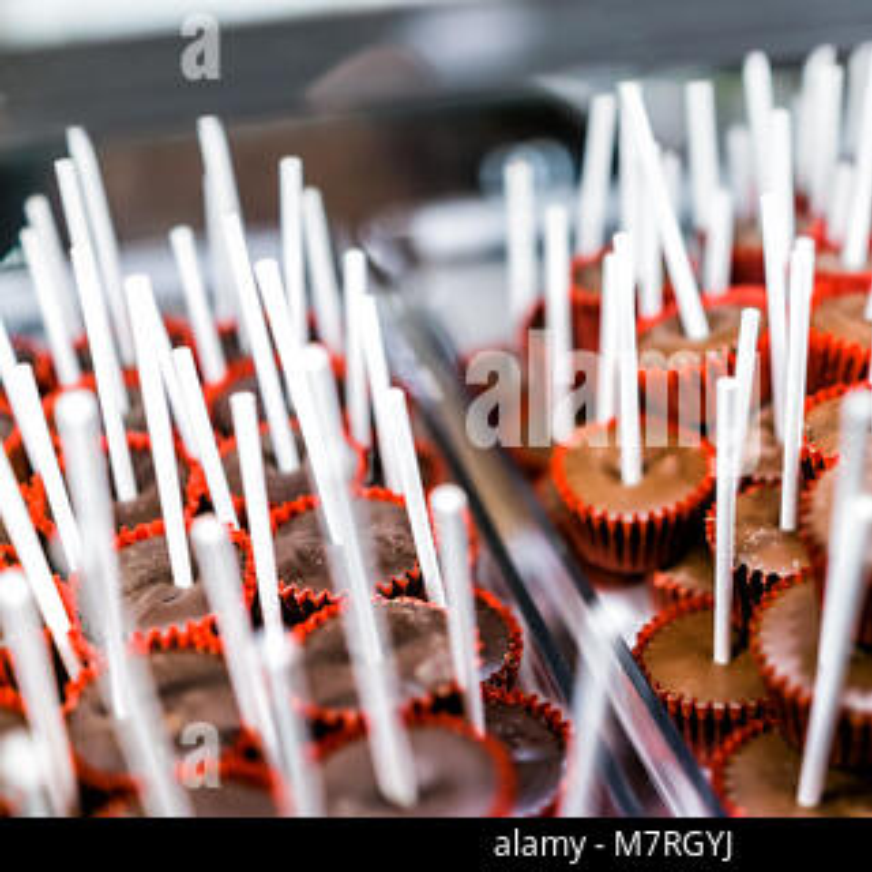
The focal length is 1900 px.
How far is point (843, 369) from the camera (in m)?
0.541
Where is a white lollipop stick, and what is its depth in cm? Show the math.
Pixel: (371, 649)
Endpoints: (328, 464), (404, 802)
Span in pixels = √((404 − 328)² + (802 − 464)²) = 346 px
Actual span ≈ 7.2 cm
Depth = focal length × actual span ÷ span in pixels = 1900 × 7.2 ÷ 346 = 39.5 cm
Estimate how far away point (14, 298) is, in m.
0.629
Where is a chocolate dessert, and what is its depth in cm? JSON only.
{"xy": [865, 693], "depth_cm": 41.0}
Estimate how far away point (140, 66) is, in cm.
50.1
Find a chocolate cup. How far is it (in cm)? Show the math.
Pixel: (688, 707)
Endpoints: (644, 628), (726, 737)
Span in pixels = √((726 − 644)² + (737 − 628)²) = 136 px
Actual span ≈ 3.4 cm
Depth = focal length × actual span ÷ span in pixels = 1900 × 3.4 ÷ 136 = 47.5 cm
